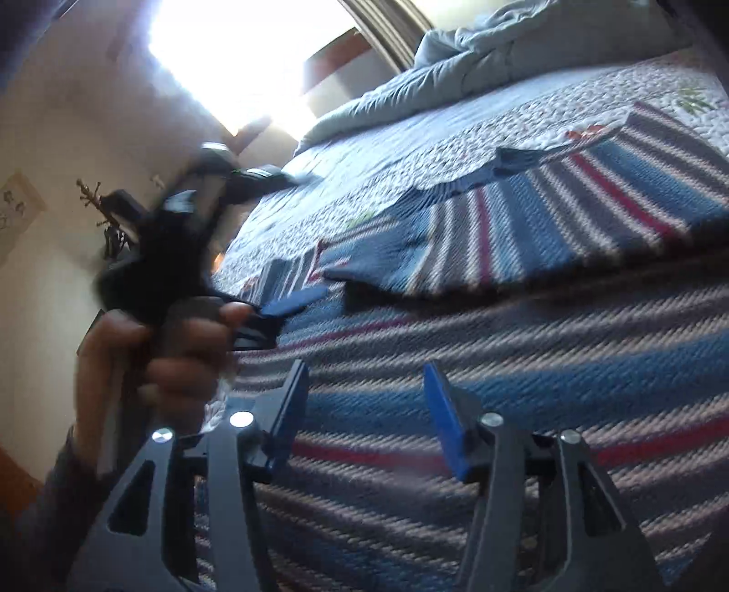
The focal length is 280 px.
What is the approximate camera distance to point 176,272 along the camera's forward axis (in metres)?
0.143

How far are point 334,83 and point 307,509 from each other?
81.12 inches

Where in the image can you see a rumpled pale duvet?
(478, 50)

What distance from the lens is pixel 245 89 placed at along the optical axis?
151.1 centimetres

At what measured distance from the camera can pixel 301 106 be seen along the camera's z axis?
160.6cm

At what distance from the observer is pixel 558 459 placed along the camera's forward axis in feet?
0.170

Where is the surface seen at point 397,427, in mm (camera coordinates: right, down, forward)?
(17, 72, 144)

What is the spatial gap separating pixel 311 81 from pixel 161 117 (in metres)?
1.473

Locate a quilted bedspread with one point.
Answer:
(444, 159)

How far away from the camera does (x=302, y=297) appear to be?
9.31 inches

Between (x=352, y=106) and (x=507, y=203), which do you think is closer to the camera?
(x=507, y=203)

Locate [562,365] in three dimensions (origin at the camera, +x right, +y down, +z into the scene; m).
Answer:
(0.092, 0.032, 0.106)

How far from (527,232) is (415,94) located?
73.8 centimetres

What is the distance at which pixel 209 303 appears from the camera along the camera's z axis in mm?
163

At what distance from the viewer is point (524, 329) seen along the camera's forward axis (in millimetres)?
132

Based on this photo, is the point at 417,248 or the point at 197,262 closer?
the point at 197,262

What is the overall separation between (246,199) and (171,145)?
2691 mm

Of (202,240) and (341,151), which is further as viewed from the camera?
(341,151)

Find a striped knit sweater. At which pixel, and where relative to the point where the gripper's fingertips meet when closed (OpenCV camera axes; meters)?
(501, 364), offset (0.068, -0.003, 0.000)

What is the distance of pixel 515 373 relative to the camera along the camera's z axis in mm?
120
